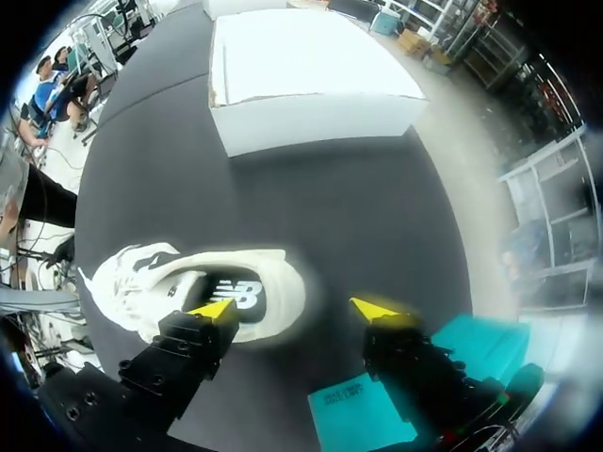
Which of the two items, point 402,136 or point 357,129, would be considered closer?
point 357,129

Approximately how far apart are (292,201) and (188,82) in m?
0.350

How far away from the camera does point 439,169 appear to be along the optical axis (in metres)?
0.290

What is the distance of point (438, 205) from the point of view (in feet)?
0.878

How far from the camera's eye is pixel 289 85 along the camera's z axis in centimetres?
17.3

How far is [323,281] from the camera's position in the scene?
23.1 cm

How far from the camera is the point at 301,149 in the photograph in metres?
0.265

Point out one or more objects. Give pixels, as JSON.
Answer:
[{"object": "white sneaker", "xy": [278, 287]}, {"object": "dark insole", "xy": [236, 297]}]

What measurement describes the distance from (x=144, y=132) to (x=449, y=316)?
0.626 metres

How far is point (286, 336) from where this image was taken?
0.214 metres

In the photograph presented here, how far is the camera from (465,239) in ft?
0.850

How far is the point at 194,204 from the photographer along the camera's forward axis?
9.36 inches

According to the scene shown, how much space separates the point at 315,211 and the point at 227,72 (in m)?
0.208

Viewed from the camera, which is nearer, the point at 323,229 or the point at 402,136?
the point at 323,229

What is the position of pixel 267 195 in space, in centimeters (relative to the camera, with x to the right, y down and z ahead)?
(-3.6, -4.0, 24.7)

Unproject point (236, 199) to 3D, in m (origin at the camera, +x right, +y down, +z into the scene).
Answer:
(-0.075, -0.036, 0.243)

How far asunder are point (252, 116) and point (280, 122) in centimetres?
3.7
